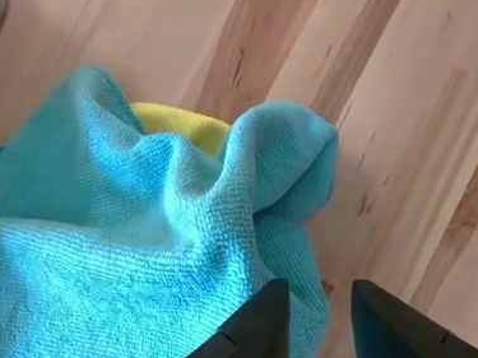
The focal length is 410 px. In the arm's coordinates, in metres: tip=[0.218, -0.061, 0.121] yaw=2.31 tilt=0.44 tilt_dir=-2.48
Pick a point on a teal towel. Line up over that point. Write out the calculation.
Teal towel: pixel (119, 238)
Where the gripper would land: (304, 287)
Offset right in the picture ≈ -0.077 m
Offset up in the picture ≈ 0.020 m
Picture right, in the arm's axes = (cos(yaw), sin(yaw)) = (cos(2.31), sin(2.31)) = (-0.674, 0.739)
Picture up, in the arm's axes = (-sin(yaw), cos(yaw)) = (-0.739, -0.674)
Move = offset right × picture right + offset up × picture up = -0.077 × (-0.674, 0.739) + 0.020 × (-0.739, -0.674) = (0.037, -0.070) m
Target = tip + move = (0.218, -0.061) + (0.037, -0.070) = (0.255, -0.131) m
Distance to move = √(0.037² + (-0.070)²) = 0.079 m
Lined up before moving (within 0.02 m)? 0.079 ≥ 0.02, so no
